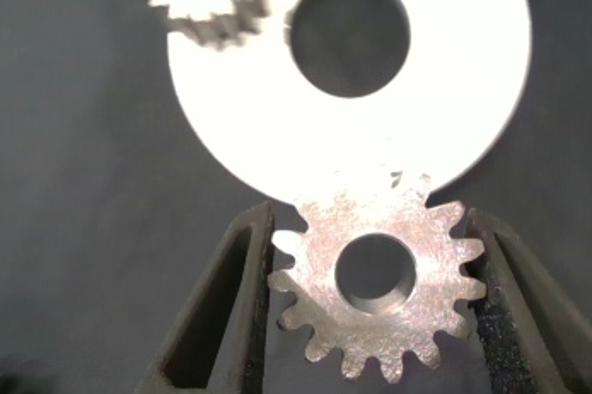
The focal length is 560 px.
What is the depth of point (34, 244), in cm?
22.5
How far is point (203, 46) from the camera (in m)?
0.21
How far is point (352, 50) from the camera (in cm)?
22.3
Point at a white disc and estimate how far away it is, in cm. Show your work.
Position in the image: (285, 132)
Endpoints: (171, 68), (526, 68)
Size in pixels = 526 − 171 = 355 px
Physical size ≈ 13.8 cm
Depth = focal length × physical size ÷ size in pixels = 560 × 13.8 ÷ 355 = 21.8 cm
